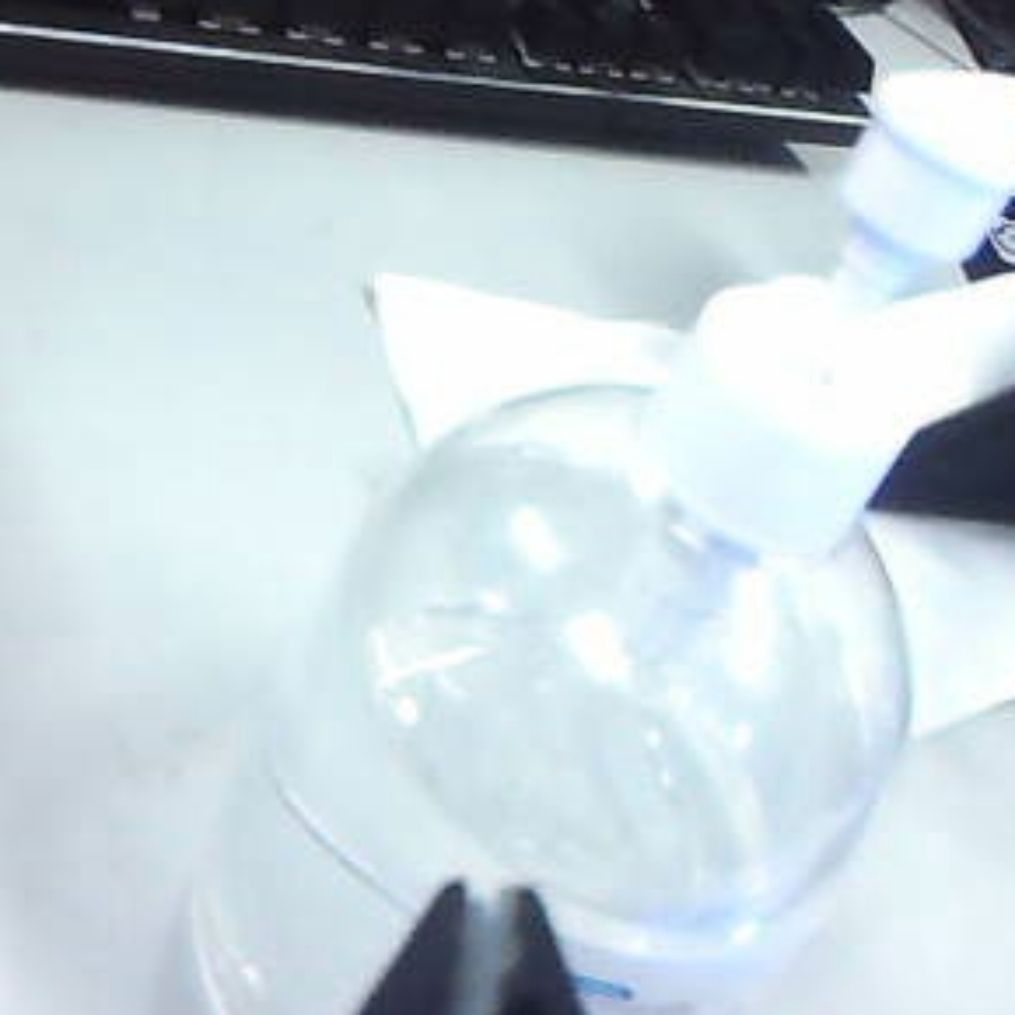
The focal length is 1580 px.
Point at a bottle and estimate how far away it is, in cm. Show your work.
Position in the image: (600, 673)
Edges: (399, 484), (905, 708)
Apparent span = √((905 − 399)² + (708 − 484)²) = 553 px
Actual span ≈ 7.3 cm
Depth = focal length × actual span / apparent span = 1580 × 7.3 / 553 = 20.9 cm
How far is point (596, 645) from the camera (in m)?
0.191
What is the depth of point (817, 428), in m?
0.183
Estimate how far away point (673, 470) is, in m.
0.190
